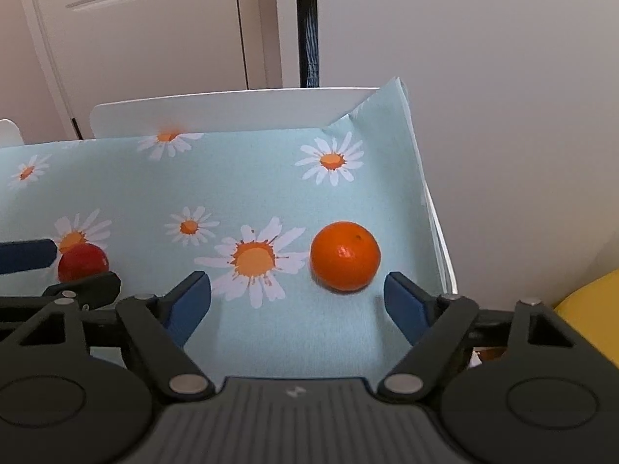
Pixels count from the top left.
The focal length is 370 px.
Q1. Tell me the width of the orange in the real world.
A1. Around 36 mm, I'd say.

Q2. What's the depth to the orange?
A2. 176 mm.

